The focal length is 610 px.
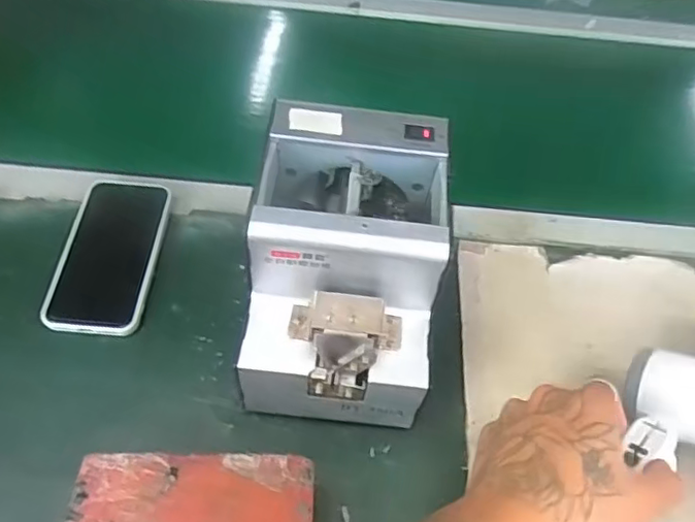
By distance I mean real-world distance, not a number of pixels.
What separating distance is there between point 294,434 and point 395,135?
0.732 ft

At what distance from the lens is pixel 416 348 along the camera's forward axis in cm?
39.6

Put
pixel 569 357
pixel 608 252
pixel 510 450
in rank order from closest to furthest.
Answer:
pixel 510 450
pixel 569 357
pixel 608 252

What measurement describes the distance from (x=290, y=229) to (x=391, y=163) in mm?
105

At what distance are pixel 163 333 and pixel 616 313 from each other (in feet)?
1.227

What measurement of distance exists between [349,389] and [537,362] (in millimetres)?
174

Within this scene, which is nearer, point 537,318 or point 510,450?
point 510,450

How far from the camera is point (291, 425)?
1.432 ft

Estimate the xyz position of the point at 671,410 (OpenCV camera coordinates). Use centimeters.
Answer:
(22.1, 10.1, 41.3)

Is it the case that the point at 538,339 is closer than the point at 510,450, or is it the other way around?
the point at 510,450

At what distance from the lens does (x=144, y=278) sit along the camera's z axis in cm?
49.7

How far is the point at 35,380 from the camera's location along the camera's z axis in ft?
1.479

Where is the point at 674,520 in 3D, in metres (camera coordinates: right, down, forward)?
(0.224, 0.178, 0.416)

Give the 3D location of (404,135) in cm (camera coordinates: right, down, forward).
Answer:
(3.9, -8.6, 41.8)

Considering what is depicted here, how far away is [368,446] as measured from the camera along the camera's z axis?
17.20 inches

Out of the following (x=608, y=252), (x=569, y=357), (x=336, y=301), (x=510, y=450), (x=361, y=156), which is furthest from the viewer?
(x=608, y=252)

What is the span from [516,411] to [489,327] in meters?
0.135

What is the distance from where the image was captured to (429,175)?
426 mm

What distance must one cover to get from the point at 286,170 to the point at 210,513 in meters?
0.229

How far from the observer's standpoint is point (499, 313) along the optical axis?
504 millimetres

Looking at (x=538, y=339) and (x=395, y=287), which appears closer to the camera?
(x=395, y=287)

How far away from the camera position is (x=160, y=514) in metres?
0.366

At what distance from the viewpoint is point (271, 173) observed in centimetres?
40.7
